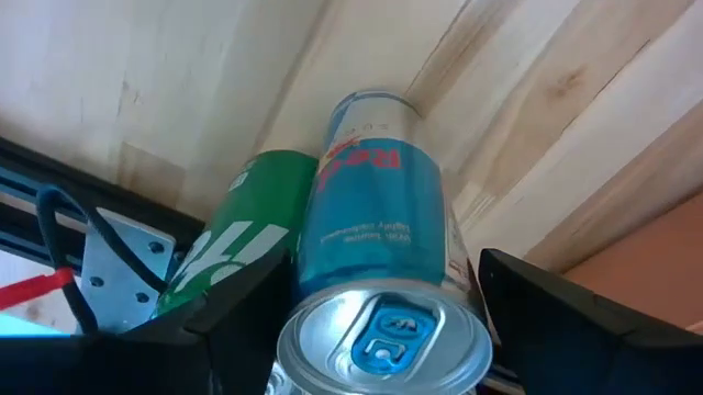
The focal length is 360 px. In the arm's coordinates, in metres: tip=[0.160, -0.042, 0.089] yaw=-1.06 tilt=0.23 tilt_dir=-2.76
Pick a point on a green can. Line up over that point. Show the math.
Green can: at (257, 219)
Where the gripper would land: (387, 263)
Gap right in the picture ≈ -0.053 m
Gap up in the picture ≈ -0.014 m, after correcting for the viewing angle (in raw pixels, the point is above the landing spot)
Picture right, in the arm's axes = (cos(yaw), sin(yaw)) = (cos(-1.06), sin(-1.06)) = (0.489, -0.872)
Picture up, in the arm's axes = (-sin(yaw), cos(yaw)) = (0.872, 0.489)
Move = gap right · picture right + gap up · picture up = -0.053 · (0.489, -0.872) + (-0.014) · (0.872, 0.489) = (-0.038, 0.039) m
Target = tip + move = (0.160, -0.042) + (-0.038, 0.039) = (0.122, -0.003) m
Length of the move = √((-0.038)² + 0.039²) = 0.054 m
Lined up before moving (within 0.02 m)? 0.054 ≥ 0.02, so no
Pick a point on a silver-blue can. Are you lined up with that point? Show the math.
Silver-blue can: at (385, 335)
Where the gripper would land: (387, 263)
Gap right in the picture ≈ -0.002 m
Gap up in the picture ≈ 0.003 m
Picture right, in the arm's axes = (cos(yaw), sin(yaw)) = (cos(-1.06), sin(-1.06)) = (0.489, -0.872)
Picture up, in the arm's axes = (-sin(yaw), cos(yaw)) = (0.872, 0.489)
Move = gap right · picture right + gap up · picture up = -0.002 · (0.489, -0.872) + 0.003 · (0.872, 0.489) = (0.002, 0.003) m
Target = tip + move = (0.160, -0.042) + (0.002, 0.003) = (0.162, -0.039) m
Length of the move = √(0.002² + 0.003²) = 0.004 m
Lined up (within 0.02 m)? 0.004 < 0.02, so yes
